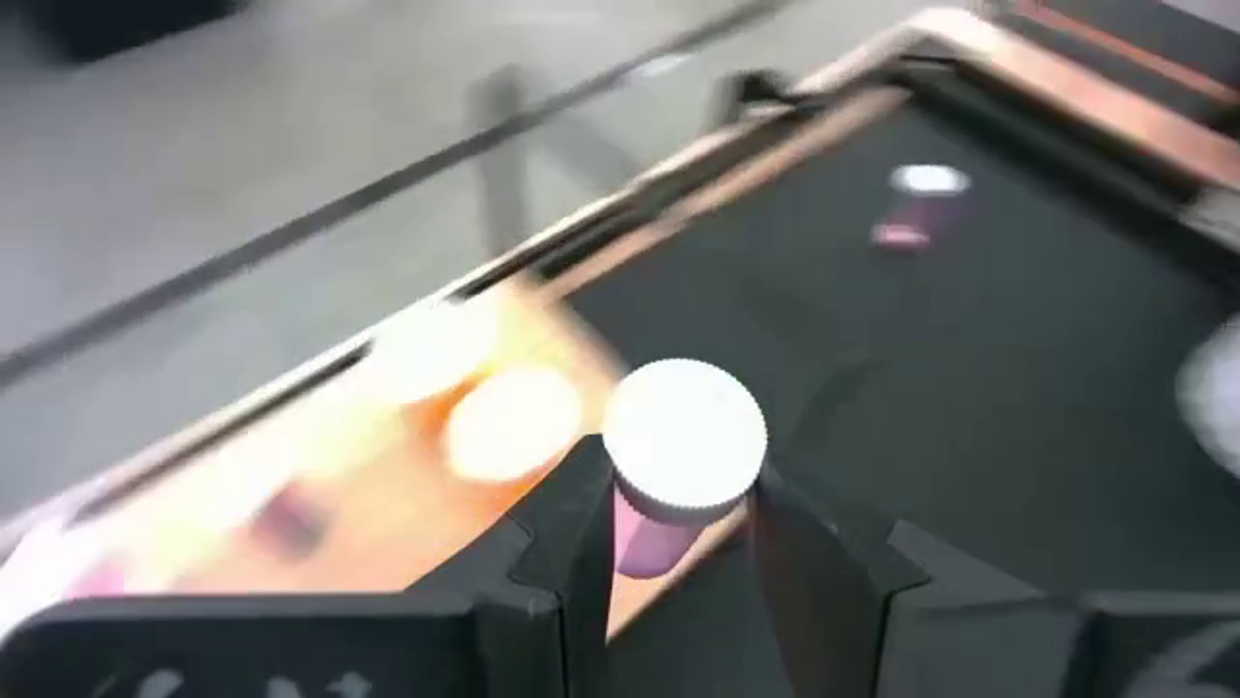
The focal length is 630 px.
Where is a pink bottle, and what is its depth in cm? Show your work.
Pixel: (677, 466)
Opposite edges: (615, 472), (764, 459)
Apparent span = sqrt((764 - 615)**2 + (472 - 459)**2) = 150 px
Physical span ~ 2.2 cm
Distance = focal length * physical span / apparent span = 630 * 2.2 / 150 = 9.2 cm
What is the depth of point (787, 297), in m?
0.438
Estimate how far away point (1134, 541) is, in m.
0.348
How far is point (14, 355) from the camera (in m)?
1.376
